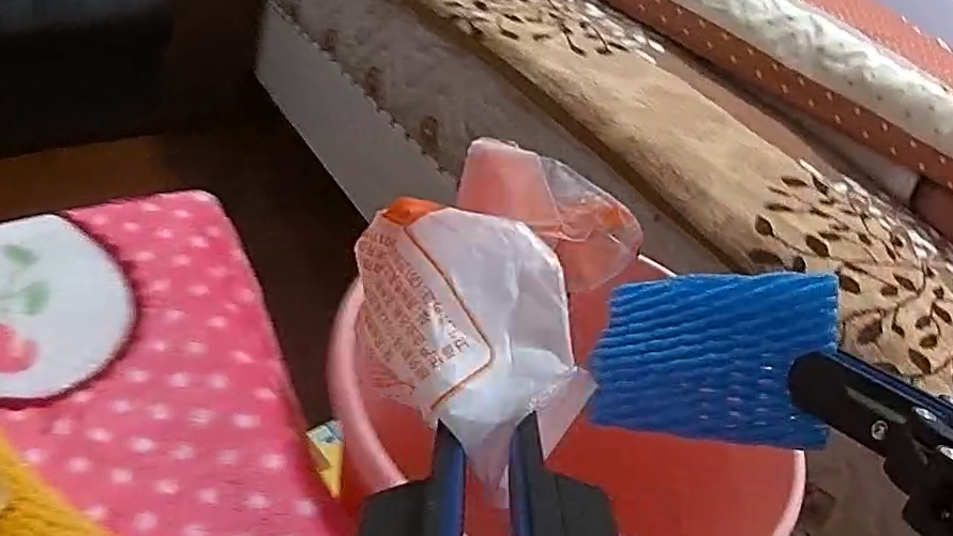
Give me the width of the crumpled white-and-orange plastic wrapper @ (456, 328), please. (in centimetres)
about 4.0 centimetres
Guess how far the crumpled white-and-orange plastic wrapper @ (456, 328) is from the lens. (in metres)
about 0.120 metres
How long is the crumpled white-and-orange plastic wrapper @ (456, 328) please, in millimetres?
about 57 millimetres
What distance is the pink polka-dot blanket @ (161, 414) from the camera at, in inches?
about 9.3 inches
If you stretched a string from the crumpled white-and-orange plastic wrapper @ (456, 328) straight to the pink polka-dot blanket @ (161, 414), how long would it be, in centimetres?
about 17.8 centimetres
